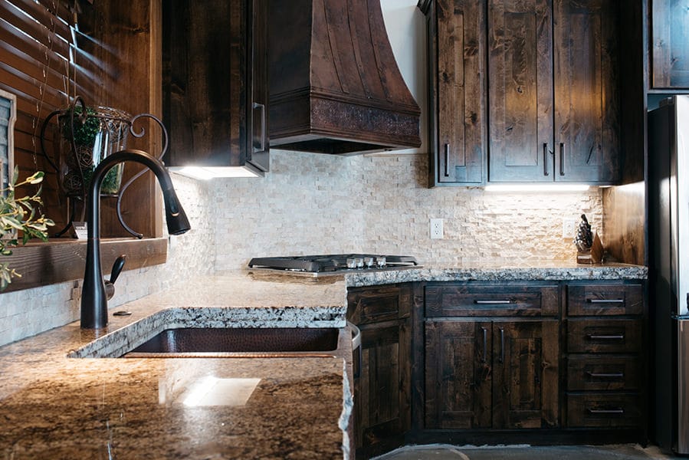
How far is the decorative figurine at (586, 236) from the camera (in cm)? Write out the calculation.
Endpoints: (582, 213), (591, 263)
Physical size ≈ 28.4 cm
Size in pixels = √((591 - 582)² + (263 - 213)²) = 51 px
Focal length ≈ 560 px
Distance = focal length · physical size / size in pixels = 560 · 28.4 / 51 = 311.8 cm
